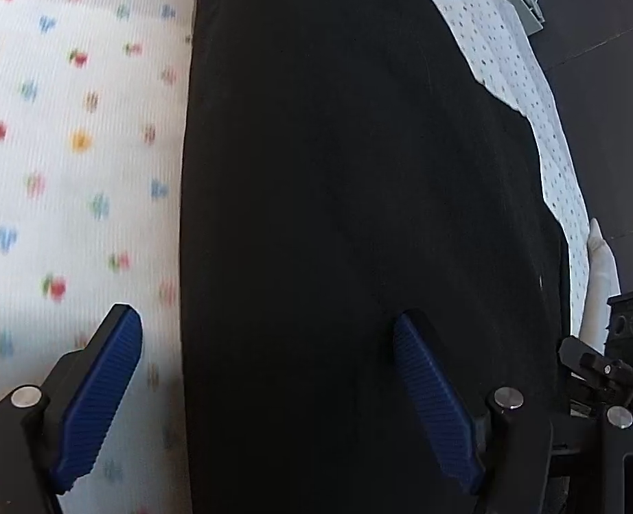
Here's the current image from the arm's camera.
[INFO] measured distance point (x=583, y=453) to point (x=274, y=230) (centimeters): 9.7
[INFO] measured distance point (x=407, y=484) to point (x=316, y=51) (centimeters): 14.5
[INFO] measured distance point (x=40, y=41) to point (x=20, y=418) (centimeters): 12.7
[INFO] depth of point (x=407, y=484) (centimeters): 12.0
